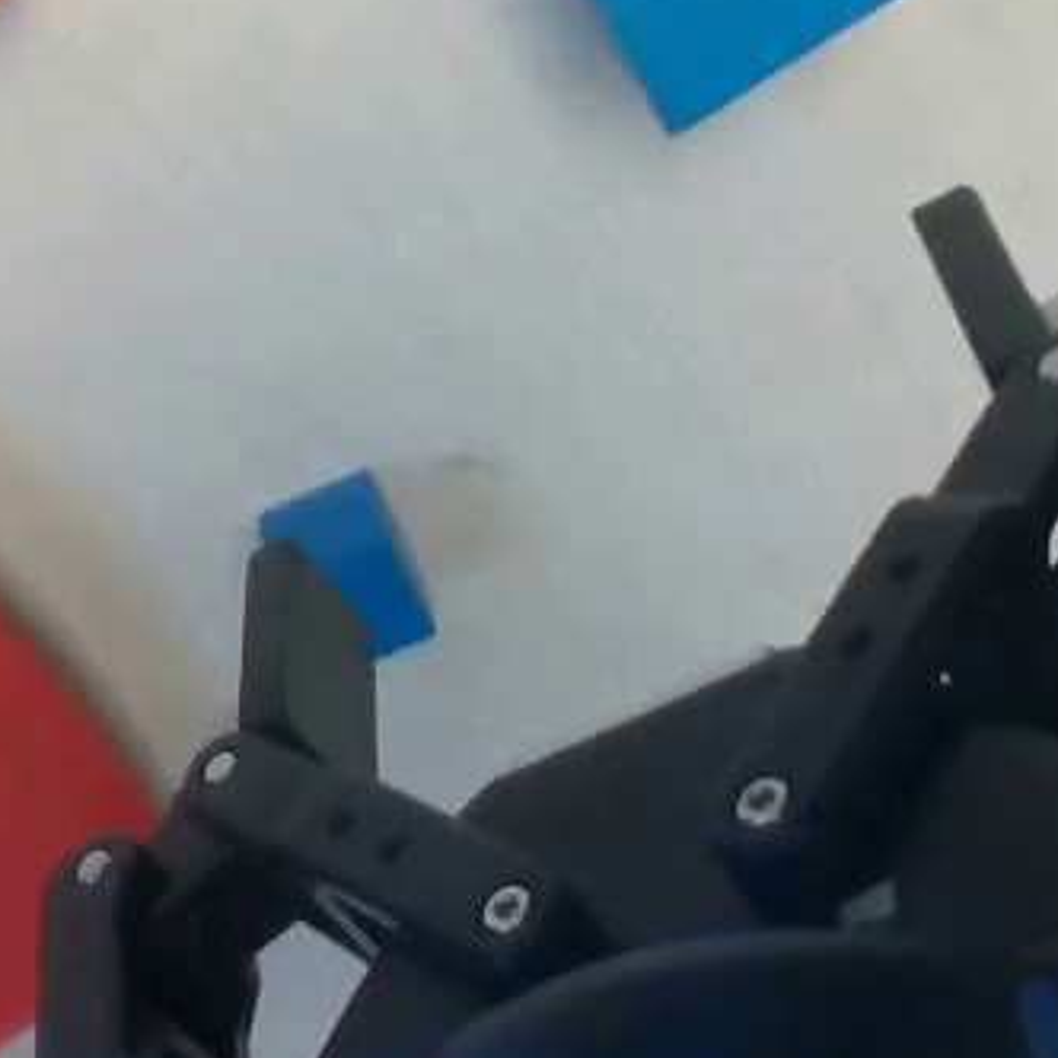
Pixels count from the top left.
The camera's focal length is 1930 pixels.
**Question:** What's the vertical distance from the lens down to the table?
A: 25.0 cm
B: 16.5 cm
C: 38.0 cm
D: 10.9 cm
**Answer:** C

